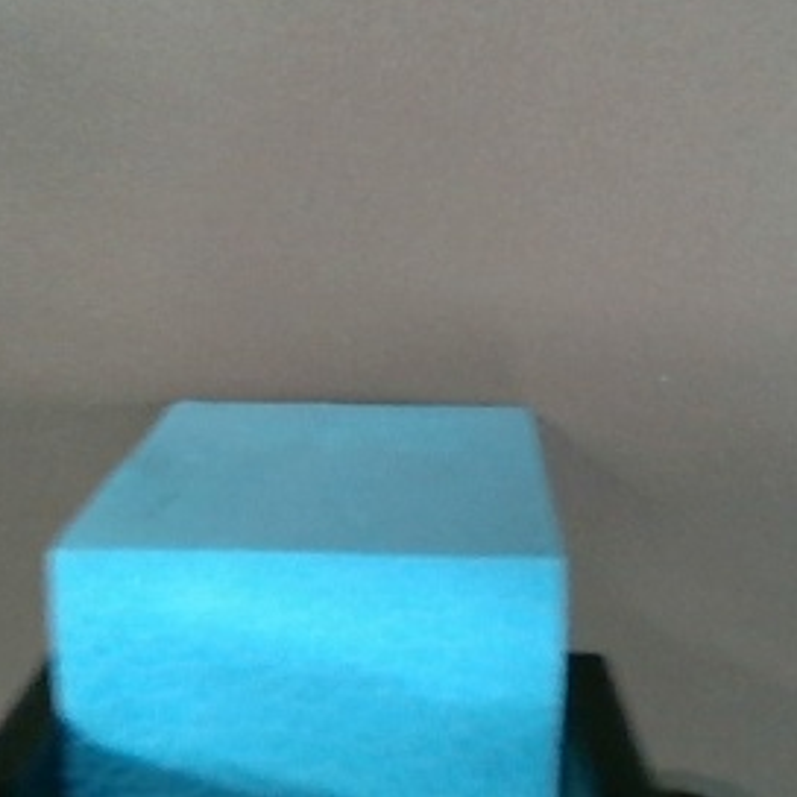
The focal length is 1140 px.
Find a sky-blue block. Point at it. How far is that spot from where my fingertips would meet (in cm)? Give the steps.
Where the fingertips would meet: pixel (337, 704), depth ~ 16.4 cm
Sky-blue block: pixel (309, 596), depth ~ 12.4 cm
Ahead = object depth - fingertip depth = 12.4 - 16.4 = -4.0 cm
Right of the fingertips ~ 0.0 cm
Down from the fingertips ~ -2.6 cm
Total distance = sqrt(ahead**2 + right**2 + down**2) = sqrt((-4.0)**2 + 0.0**2 + (-2.6)**2) = 4.8 cm
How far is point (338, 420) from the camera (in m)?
0.173
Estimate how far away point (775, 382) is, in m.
0.180
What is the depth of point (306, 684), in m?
0.125
